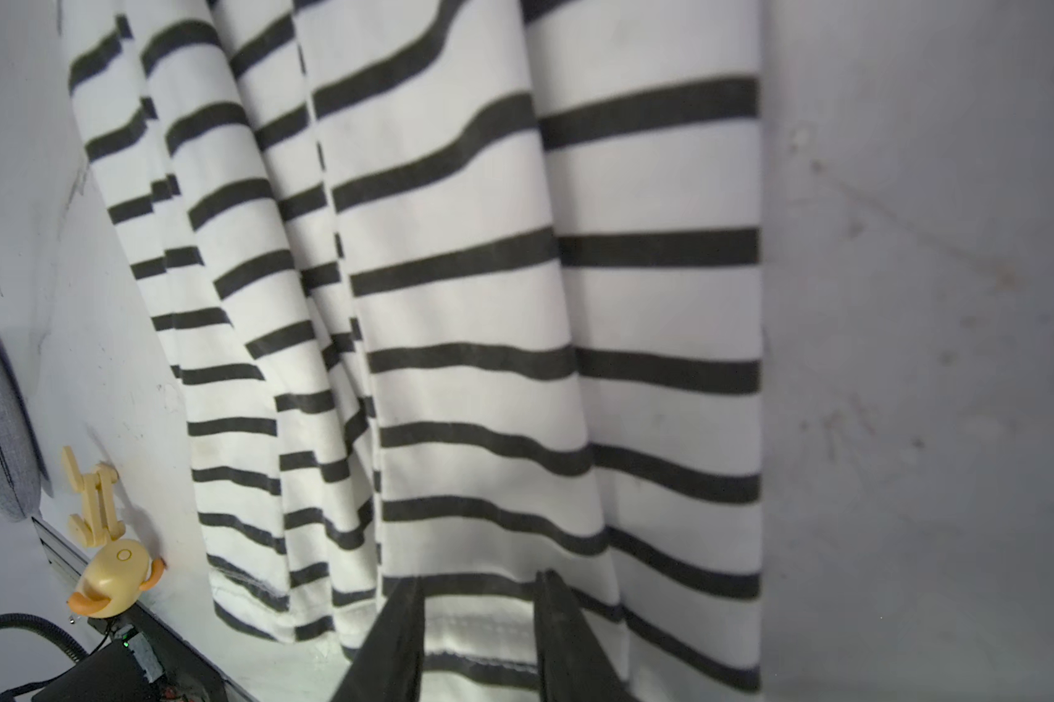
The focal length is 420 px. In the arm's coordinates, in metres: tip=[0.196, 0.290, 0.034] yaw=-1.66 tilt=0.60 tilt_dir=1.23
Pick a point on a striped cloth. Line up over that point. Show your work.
Striped cloth: pixel (430, 202)
Going straight down, the gripper lands at: (486, 575)
Gap right in the picture ≈ -0.014 m
Gap up in the picture ≈ 0.079 m
Picture right, in the arm's axes = (cos(yaw), sin(yaw)) = (cos(-1.66), sin(-1.66)) = (-0.089, -0.996)
Picture up, in the arm's axes = (-sin(yaw), cos(yaw)) = (0.996, -0.089)
Move = gap right × picture right + gap up × picture up = -0.014 × (-0.089, -0.996) + 0.079 × (0.996, -0.089) = (0.080, 0.007) m
Target = tip + move = (0.196, 0.290) + (0.080, 0.007) = (0.276, 0.297) m
Length of the move = √(0.080² + 0.007²) = 0.080 m
Lined up already (within 0.02 m)? 0.080 ≥ 0.02, so no
